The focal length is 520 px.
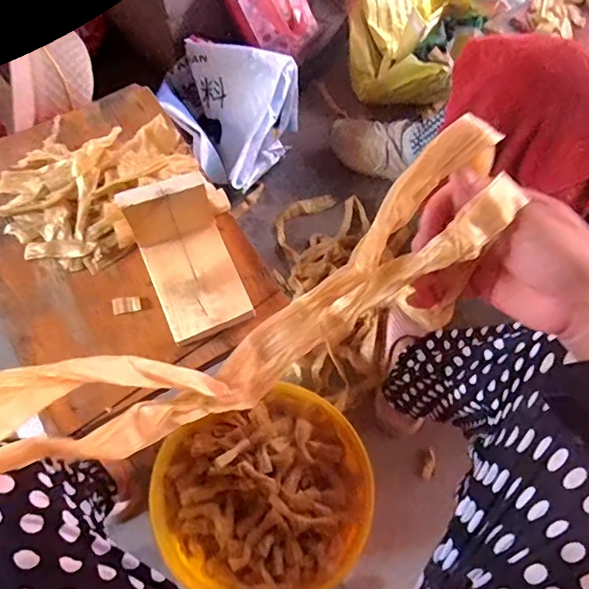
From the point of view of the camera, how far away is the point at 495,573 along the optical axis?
0.425 m

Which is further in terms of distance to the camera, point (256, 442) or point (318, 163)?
point (318, 163)

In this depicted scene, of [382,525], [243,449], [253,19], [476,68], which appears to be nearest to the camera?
[243,449]

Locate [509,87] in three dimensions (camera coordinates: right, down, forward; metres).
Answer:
(0.284, -0.272, 0.682)

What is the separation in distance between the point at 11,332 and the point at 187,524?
307 mm

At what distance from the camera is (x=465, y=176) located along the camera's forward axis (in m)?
0.314

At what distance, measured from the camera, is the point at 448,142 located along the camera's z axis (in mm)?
290

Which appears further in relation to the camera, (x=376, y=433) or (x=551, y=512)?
(x=376, y=433)

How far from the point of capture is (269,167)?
104.7 cm

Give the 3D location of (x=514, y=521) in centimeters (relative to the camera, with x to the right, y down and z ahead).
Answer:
(18.5, 19.0, 43.4)

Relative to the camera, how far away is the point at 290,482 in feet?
2.004

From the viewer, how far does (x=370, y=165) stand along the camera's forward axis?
3.469 feet

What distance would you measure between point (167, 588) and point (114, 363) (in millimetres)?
268

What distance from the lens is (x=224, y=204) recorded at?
530 mm

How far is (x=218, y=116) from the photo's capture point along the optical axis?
1.013 m

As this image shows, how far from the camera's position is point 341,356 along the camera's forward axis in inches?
34.84

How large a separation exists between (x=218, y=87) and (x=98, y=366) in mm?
857

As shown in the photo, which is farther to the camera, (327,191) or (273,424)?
(327,191)

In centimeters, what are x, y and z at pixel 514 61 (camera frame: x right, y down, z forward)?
(28.2, -29.8, 66.2)

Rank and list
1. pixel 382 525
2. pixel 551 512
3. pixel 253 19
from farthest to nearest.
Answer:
1. pixel 253 19
2. pixel 382 525
3. pixel 551 512

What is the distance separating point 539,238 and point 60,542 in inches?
15.27

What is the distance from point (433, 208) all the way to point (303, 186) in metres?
0.786

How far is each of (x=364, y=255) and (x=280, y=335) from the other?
0.067 metres
